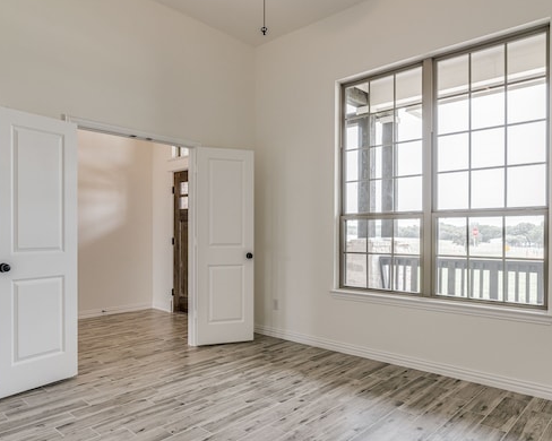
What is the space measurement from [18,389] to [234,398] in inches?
63.8

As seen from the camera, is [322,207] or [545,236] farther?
[322,207]

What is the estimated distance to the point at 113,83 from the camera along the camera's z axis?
12.4 ft

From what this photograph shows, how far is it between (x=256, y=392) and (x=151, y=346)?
1.70 metres

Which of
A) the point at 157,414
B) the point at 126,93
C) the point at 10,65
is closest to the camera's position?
the point at 157,414

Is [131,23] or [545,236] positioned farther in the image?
[131,23]

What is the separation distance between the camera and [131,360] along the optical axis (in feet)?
12.4

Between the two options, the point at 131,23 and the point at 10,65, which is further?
the point at 131,23

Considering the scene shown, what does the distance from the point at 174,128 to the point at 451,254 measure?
2.98m

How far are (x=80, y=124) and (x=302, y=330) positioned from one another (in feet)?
10.0

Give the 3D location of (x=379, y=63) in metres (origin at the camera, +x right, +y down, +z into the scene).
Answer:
(0.99, -1.50, 4.02)

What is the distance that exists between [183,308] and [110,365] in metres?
2.53

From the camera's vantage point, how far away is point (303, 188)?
4563 millimetres

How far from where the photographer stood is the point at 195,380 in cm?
327

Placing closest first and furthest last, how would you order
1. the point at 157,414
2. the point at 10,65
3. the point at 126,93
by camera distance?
the point at 157,414 → the point at 10,65 → the point at 126,93

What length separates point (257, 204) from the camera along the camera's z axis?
4991mm

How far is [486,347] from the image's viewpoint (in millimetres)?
3278

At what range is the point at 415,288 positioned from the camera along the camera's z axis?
3806 mm

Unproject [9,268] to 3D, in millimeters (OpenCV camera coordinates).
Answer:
(-1951, 353, 2885)

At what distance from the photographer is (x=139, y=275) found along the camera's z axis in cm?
629

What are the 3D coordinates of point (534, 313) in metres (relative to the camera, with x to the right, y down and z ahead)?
(1.94, 0.70, 3.06)

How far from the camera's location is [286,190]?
15.5ft

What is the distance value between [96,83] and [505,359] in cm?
416
